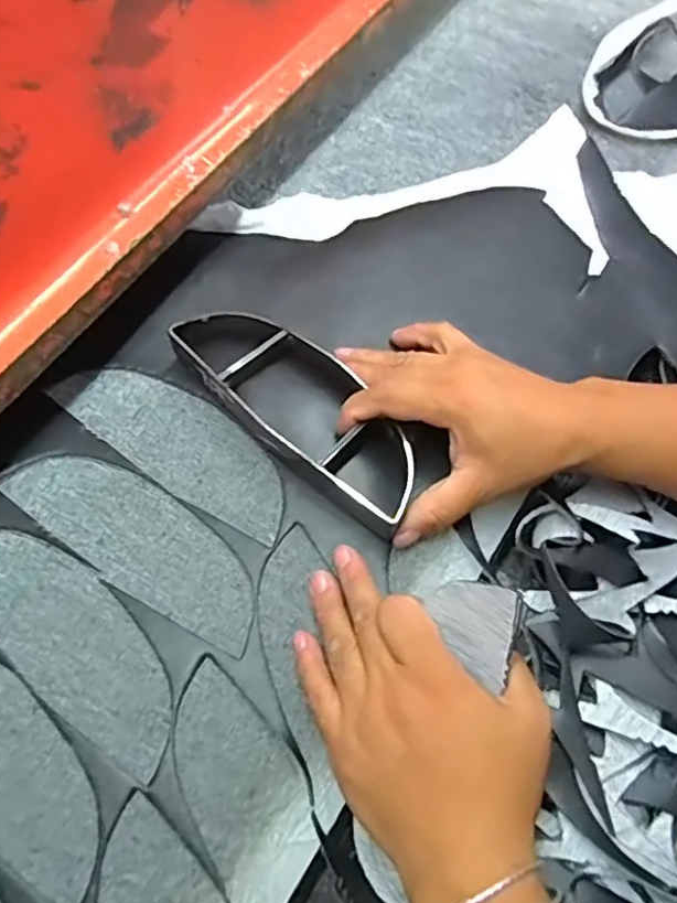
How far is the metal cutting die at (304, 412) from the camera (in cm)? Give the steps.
Edge pixels: (171, 325), (396, 533)
Actual size ≈ 18.8 cm
Apparent size = √((396 − 171)² + (533 − 325)²) = 306 px
Focal length ≈ 650 px
Distance from the camera = focal length × actual size / apparent size = 650 × 18.8 / 306 = 39.9 cm
